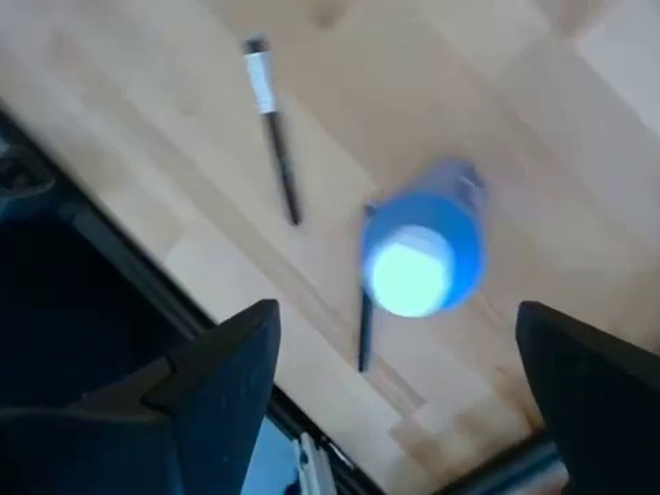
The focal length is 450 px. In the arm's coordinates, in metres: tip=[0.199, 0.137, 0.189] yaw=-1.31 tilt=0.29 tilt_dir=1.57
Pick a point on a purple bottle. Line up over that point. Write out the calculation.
Purple bottle: pixel (421, 259)
Going straight down, the gripper lands at: (428, 267)
Error right in the image ≈ -0.003 m
Error up in the image ≈ 0.002 m
Image right, in the arm's axes = (cos(yaw), sin(yaw)) = (cos(-1.31), sin(-1.31)) = (0.258, -0.966)
Image up, in the arm's axes = (-sin(yaw), cos(yaw)) = (0.966, 0.258)
Move = error right × image right + error up × image up = -0.003 × (0.258, -0.966) + 0.002 × (0.966, 0.258) = (0.001, 0.003) m
Goal = tip + move = (0.199, 0.137) + (0.001, 0.003) = (0.200, 0.140) m
Distance to move = √(0.001² + 0.003²) = 0.003 m
Already lined up (within 0.02 m)? 0.003 < 0.02, so yes
